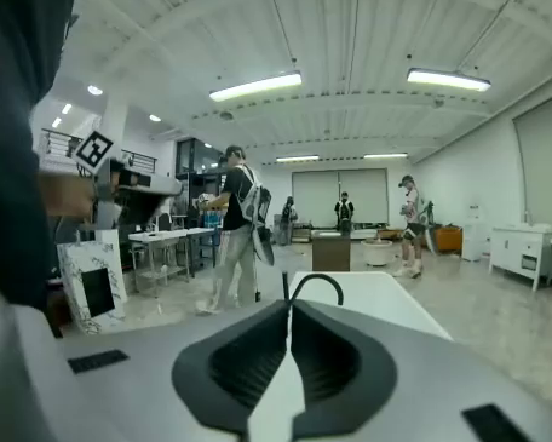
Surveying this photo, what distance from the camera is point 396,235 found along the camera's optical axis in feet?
16.499

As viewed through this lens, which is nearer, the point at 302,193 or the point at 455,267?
the point at 455,267

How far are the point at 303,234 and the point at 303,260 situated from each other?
2233 millimetres

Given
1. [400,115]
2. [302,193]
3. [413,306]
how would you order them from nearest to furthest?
[413,306], [400,115], [302,193]

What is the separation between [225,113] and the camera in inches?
96.22

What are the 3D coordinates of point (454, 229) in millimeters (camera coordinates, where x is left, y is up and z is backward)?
(-3914, -244, -2974)

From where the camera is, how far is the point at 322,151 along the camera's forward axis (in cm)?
509.7

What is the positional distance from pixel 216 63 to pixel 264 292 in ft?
10.006

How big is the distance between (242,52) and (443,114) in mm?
3646

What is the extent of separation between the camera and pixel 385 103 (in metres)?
2.177

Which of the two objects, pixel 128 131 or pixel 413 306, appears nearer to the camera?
pixel 413 306

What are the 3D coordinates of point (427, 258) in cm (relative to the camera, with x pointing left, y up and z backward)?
(-319.6, -84.4, -311.1)

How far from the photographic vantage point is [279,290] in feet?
8.203

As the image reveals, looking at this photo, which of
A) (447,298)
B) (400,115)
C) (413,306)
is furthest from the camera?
(400,115)

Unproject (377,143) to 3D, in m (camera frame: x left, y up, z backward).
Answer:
(-2.565, 1.972, -4.003)

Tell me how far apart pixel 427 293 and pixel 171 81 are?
443.8cm

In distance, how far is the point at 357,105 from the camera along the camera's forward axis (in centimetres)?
232.4

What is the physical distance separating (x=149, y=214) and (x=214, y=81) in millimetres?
2710

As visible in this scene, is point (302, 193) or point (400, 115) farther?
point (302, 193)

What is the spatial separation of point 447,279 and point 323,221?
3961 millimetres

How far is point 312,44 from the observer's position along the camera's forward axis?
146.2 centimetres

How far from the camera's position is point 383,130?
3.444 m

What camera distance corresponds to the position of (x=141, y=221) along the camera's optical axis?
0.306 metres
